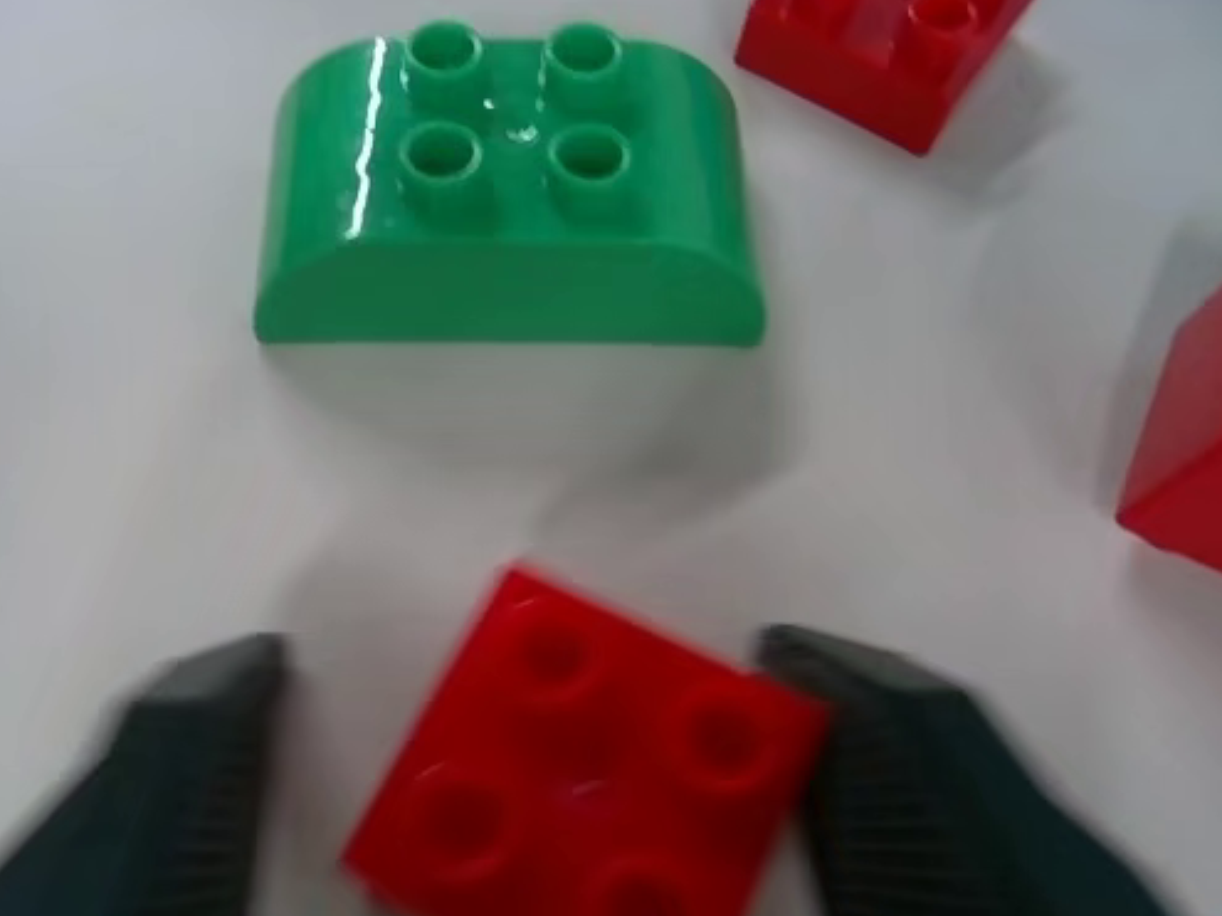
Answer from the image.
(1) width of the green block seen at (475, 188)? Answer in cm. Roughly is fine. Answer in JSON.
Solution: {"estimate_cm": 3}
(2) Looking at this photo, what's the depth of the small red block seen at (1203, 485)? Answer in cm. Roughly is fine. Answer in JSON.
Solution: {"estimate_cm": 10}
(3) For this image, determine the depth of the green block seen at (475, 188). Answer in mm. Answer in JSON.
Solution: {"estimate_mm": 99}
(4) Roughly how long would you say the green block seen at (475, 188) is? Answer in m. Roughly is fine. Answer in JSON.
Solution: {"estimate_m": 0.05}
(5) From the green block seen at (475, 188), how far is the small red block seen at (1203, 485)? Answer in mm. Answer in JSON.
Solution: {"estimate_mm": 79}
